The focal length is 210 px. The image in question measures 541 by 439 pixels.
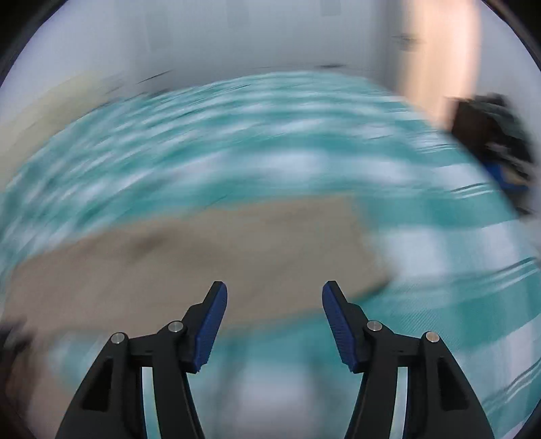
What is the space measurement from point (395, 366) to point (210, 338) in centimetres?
7.6

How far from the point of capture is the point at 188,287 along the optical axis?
216 millimetres

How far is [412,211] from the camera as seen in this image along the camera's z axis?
253 millimetres

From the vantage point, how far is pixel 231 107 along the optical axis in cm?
58.7

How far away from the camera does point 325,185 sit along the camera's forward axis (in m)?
0.300

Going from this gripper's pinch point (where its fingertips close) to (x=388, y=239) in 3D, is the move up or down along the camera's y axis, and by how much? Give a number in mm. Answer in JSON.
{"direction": "up", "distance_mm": 26}

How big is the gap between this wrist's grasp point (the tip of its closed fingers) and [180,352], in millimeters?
76

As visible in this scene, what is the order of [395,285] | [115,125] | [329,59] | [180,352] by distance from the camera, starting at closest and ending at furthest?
[180,352], [395,285], [115,125], [329,59]

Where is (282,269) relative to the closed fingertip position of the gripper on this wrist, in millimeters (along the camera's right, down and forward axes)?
(9, 4, 93)

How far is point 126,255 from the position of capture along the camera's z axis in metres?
0.251

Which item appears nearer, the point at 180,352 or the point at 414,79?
the point at 180,352

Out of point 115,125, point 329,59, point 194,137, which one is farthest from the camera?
point 329,59

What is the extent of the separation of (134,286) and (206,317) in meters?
0.206

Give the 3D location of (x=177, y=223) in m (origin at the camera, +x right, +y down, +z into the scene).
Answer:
(-0.139, -0.013, 0.278)

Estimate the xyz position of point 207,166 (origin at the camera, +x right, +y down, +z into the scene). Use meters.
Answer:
(-0.122, -0.121, 0.360)

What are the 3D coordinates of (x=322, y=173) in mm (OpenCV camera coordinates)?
(78, -93, 317)

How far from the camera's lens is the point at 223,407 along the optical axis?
0.134 meters

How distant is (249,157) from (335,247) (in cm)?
23.0

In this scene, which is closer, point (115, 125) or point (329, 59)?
point (115, 125)

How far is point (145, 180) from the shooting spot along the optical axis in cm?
36.2

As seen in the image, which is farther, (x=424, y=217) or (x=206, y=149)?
(x=206, y=149)

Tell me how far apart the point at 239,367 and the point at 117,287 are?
0.648 feet

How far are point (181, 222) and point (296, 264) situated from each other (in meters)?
0.173

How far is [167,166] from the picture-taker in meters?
0.384

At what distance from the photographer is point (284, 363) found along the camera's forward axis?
0.527ft

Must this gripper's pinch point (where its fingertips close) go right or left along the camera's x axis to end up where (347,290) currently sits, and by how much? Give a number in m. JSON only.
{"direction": "right", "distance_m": 0.076}

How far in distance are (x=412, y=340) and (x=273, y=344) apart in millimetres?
138
